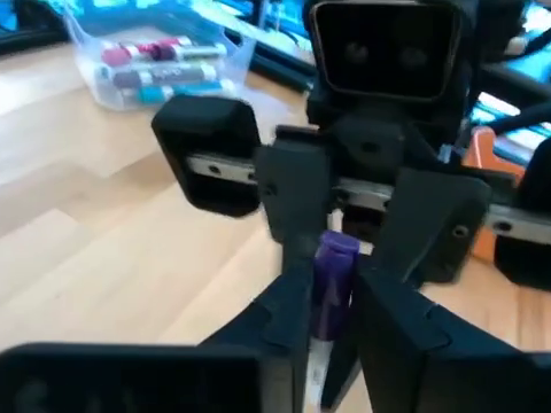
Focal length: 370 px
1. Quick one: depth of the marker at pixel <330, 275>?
9.6cm.
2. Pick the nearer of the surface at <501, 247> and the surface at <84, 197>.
The surface at <501, 247>.
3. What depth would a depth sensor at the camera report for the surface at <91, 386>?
3.6cm.
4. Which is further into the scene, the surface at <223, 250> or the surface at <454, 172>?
The surface at <223, 250>.
